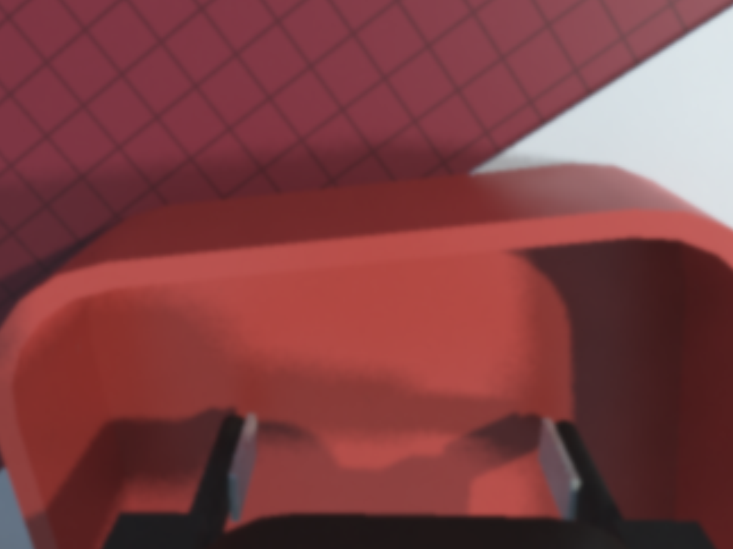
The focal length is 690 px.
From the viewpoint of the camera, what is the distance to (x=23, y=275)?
7.06 inches

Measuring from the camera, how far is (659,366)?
0.181 m

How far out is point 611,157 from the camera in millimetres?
164

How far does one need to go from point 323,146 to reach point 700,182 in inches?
3.59

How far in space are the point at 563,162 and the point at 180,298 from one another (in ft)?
0.330

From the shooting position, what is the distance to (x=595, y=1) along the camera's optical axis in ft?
0.505

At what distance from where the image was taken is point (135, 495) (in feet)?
0.647

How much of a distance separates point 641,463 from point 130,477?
14.1 cm

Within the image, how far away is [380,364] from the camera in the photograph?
18.1 cm

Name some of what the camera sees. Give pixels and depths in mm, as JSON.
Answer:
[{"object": "tray", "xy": [405, 370], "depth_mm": 182}]

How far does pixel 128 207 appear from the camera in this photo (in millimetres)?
172

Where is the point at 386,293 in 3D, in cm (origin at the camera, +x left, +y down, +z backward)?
(-0.5, 0.5, -17.4)

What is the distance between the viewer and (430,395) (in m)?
0.185

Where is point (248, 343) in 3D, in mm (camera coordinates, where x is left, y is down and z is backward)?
(31, 18, -180)
